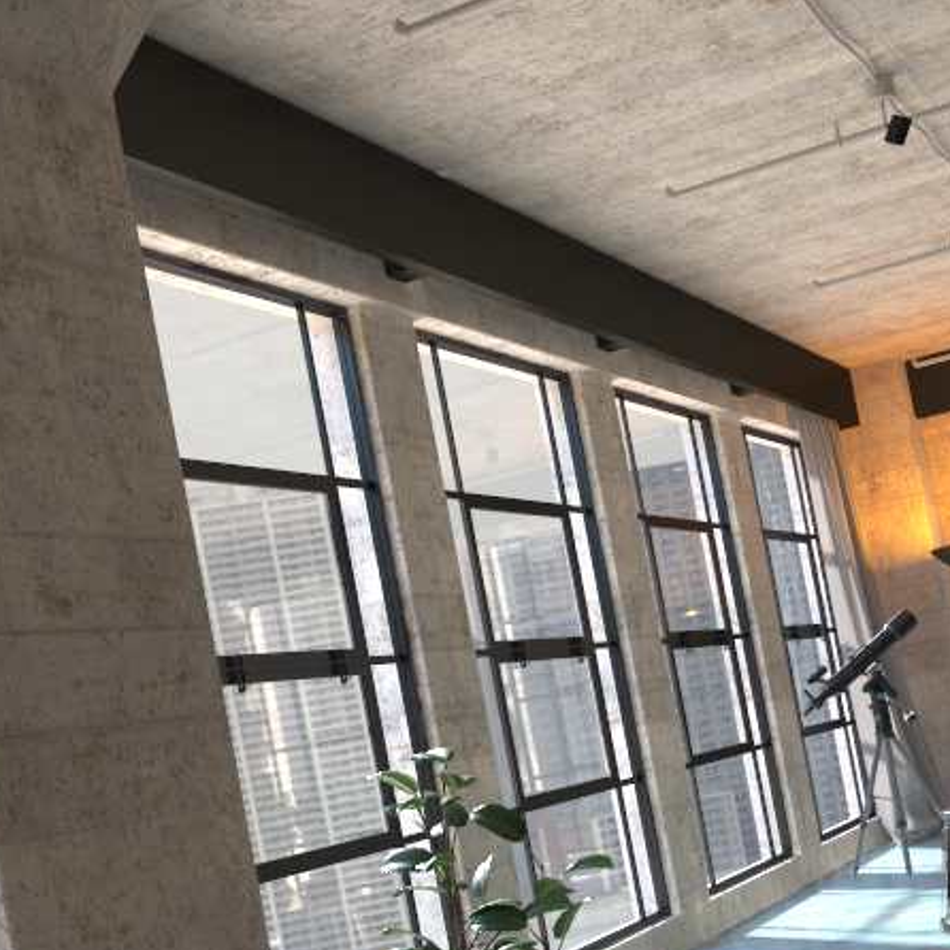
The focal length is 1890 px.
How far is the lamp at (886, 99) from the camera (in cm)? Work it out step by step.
Edge pixels: (872, 77), (903, 146)
Actual size ≈ 27.5 cm
Apparent size = √((903 − 872)² + (146 − 77)²) = 76 px
Distance from the camera = focal length × actual size ÷ apparent size = 1890 × 27.5 ÷ 76 = 683.9 cm
